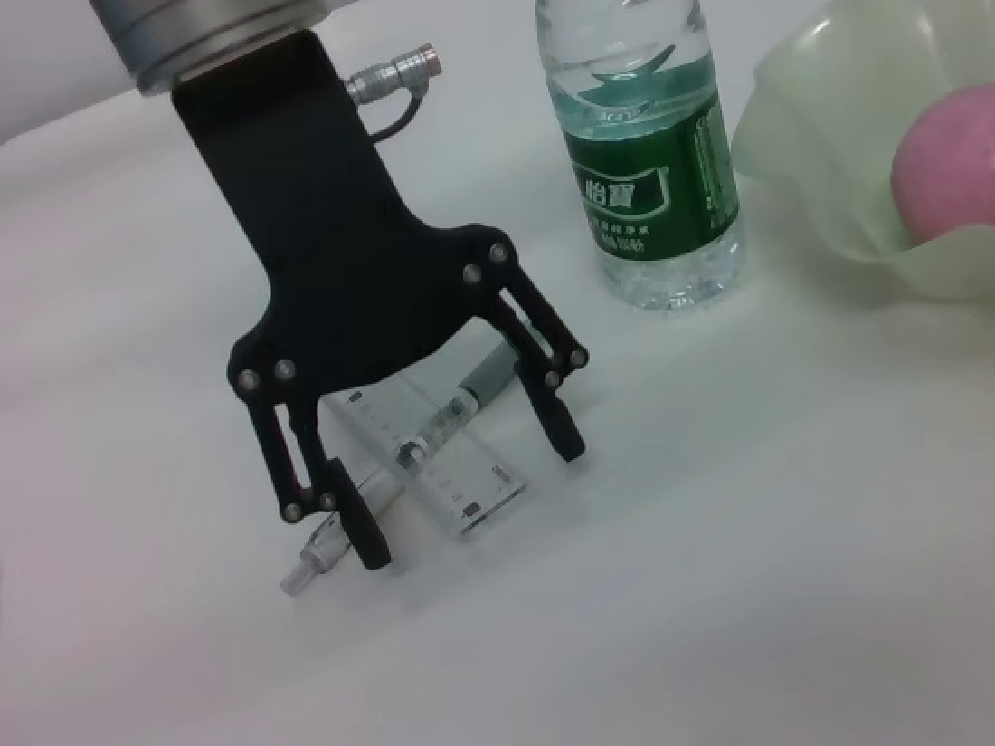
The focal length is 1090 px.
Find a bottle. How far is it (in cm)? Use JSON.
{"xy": [641, 100], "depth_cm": 37.5}
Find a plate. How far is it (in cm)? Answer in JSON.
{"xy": [852, 225], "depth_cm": 41.1}
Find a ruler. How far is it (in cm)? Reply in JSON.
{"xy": [424, 464], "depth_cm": 38.8}
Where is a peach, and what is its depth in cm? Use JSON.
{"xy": [992, 169], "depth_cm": 37.4}
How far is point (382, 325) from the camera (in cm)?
30.7
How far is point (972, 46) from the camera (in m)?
0.48
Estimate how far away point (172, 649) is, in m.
0.36
